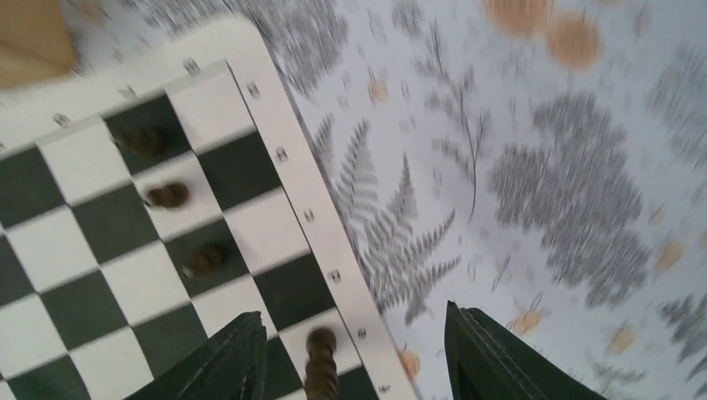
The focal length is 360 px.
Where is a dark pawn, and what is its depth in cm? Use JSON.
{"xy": [320, 370], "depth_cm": 16.8}
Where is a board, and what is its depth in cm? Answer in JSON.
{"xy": [107, 316], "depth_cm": 19.8}
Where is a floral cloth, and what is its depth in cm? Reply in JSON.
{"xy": [504, 114], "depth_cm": 20.6}
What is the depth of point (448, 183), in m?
0.206
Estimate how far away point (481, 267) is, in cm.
21.1
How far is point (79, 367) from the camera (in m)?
0.199
